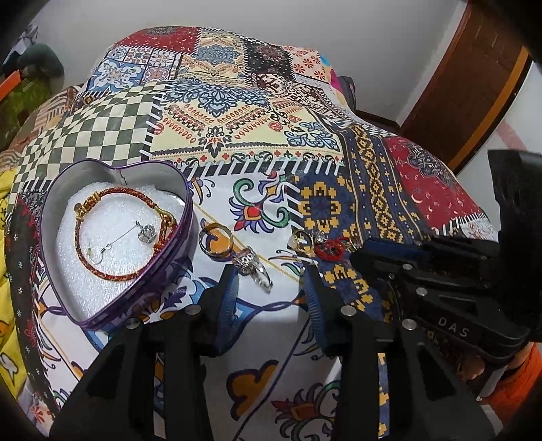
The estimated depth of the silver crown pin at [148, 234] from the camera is 9.4 centimetres.
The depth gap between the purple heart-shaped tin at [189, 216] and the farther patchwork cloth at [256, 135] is 5.5 centimetres.
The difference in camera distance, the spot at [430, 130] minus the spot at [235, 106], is 120.4 centimetres.
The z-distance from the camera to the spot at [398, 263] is 12.4 centimetres.
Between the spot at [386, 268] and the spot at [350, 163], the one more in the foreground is the spot at [386, 268].
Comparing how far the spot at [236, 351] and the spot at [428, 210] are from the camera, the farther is the spot at [428, 210].
